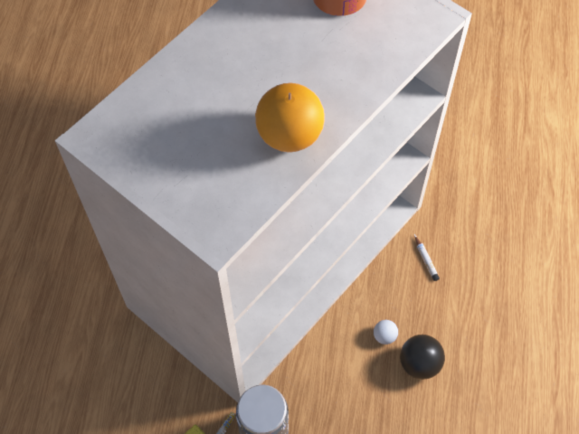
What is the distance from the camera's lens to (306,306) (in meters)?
1.491

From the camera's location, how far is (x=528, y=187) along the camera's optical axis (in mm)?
1610

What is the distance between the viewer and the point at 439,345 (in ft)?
4.620

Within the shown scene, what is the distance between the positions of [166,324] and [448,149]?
62.4cm

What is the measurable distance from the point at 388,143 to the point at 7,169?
0.757m

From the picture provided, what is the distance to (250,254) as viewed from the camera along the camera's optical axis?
1.166 metres

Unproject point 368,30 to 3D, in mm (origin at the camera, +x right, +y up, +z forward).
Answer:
(99, 235, 1126)

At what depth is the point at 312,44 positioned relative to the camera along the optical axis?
111.6 centimetres

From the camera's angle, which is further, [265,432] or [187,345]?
[187,345]

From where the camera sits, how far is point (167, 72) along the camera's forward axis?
109.7cm

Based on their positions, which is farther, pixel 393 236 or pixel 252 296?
pixel 393 236

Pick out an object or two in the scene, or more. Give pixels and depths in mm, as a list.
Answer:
- ball [385, 332]: 1442 mm
- jar [262, 411]: 1285 mm

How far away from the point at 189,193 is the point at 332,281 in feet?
1.791

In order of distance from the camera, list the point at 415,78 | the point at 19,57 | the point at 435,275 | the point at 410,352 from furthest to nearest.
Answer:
1. the point at 19,57
2. the point at 435,275
3. the point at 410,352
4. the point at 415,78

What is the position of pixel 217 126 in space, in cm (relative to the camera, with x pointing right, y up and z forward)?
(-8.5, 10.7, 106.0)

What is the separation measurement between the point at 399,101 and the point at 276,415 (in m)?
0.481

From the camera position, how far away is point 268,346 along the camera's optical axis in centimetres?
145.9

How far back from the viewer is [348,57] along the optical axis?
3.631 feet
